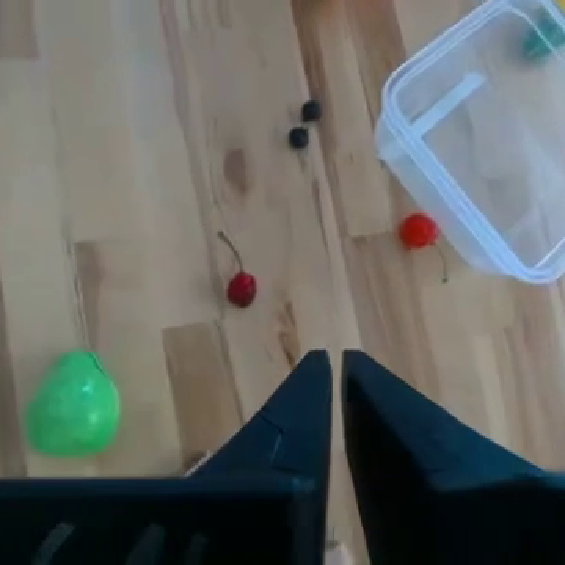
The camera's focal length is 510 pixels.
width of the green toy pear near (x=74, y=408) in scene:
1.8 in
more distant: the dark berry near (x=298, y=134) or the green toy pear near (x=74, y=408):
the dark berry
